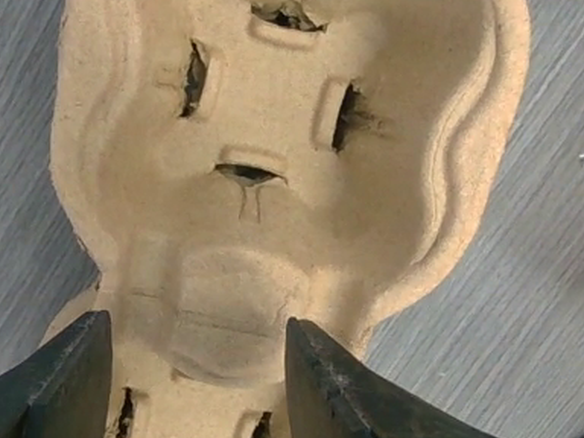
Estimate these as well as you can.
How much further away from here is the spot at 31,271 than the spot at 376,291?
5.9cm

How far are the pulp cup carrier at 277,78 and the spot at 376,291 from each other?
6.9cm

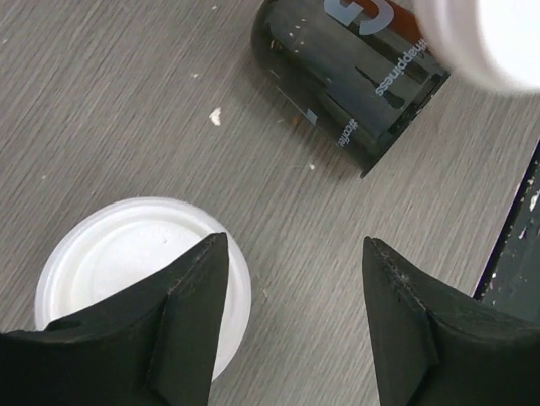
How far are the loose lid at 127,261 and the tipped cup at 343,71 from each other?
13.1cm

